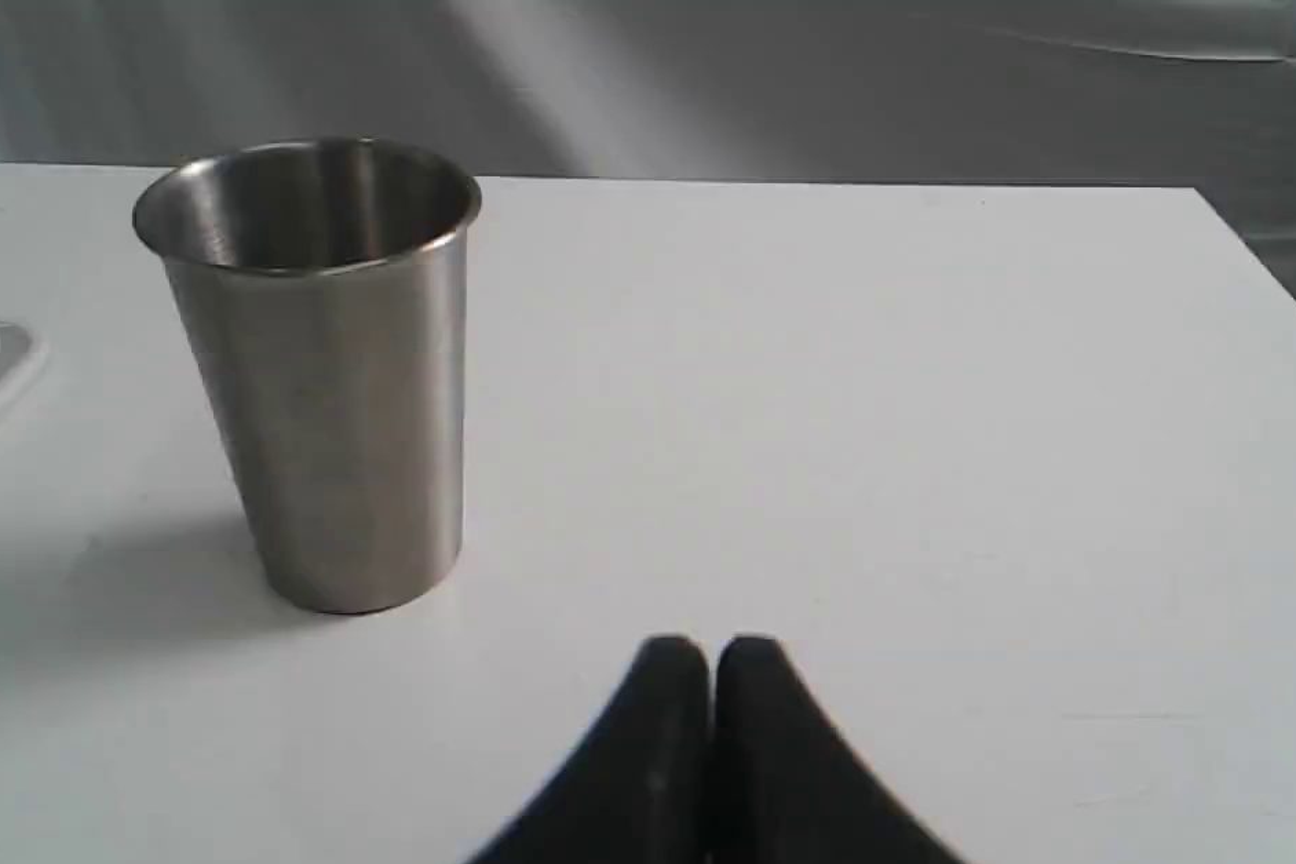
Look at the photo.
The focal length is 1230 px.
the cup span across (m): 0.072
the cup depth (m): 0.369
